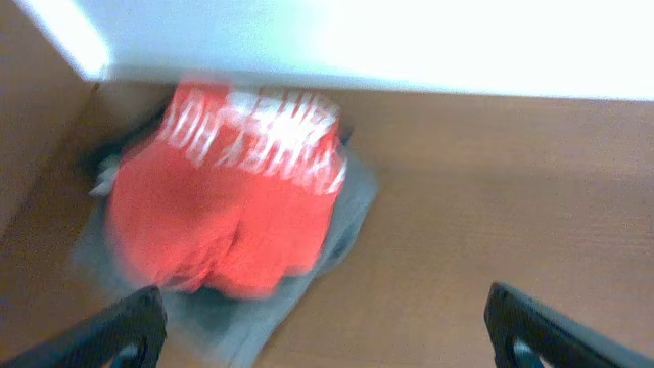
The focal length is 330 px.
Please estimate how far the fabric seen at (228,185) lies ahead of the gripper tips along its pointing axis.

7.6 inches

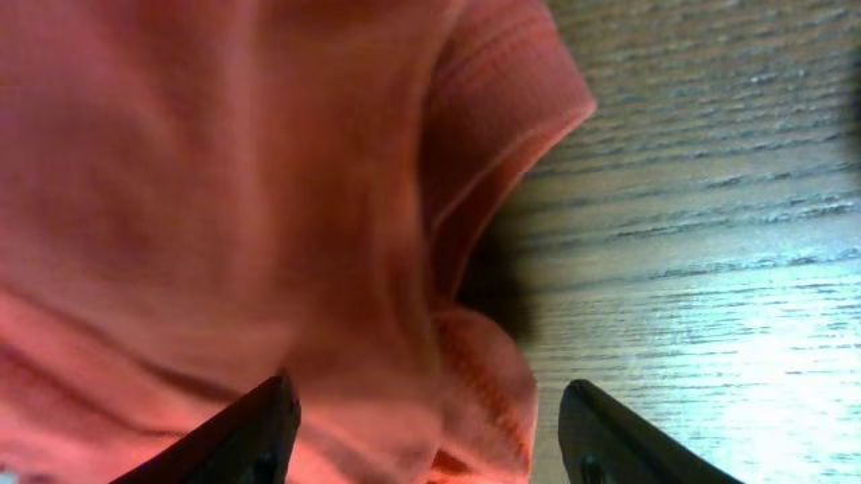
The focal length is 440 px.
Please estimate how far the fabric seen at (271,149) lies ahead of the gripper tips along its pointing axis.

1.0 inches

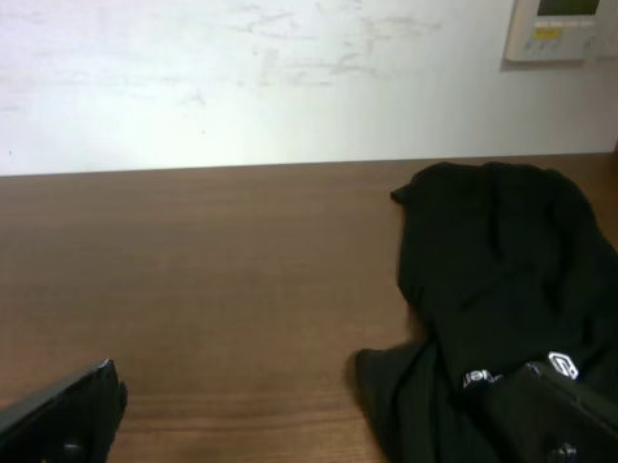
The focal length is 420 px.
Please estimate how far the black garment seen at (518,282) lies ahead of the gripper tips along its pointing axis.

9.5 inches

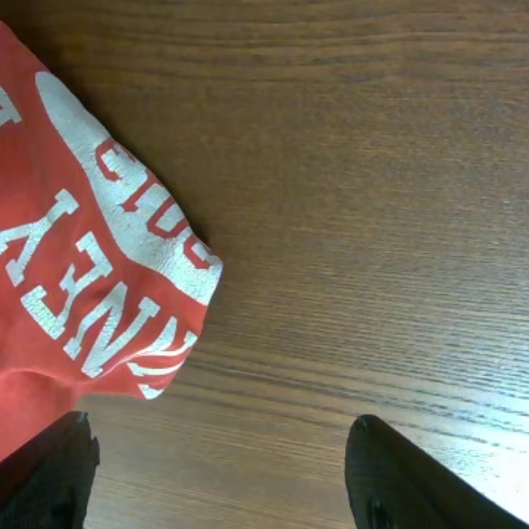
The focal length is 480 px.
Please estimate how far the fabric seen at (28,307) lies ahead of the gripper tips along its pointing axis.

2.9 inches

